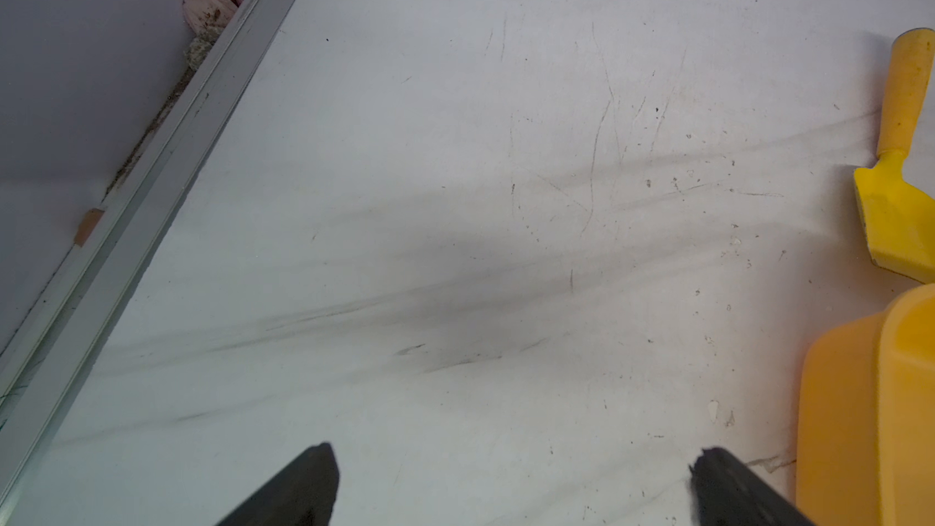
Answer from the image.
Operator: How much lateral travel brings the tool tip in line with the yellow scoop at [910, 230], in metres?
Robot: 0.271 meters to the right
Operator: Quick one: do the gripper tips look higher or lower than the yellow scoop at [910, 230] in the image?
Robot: lower
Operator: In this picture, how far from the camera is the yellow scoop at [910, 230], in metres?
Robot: about 0.258 meters
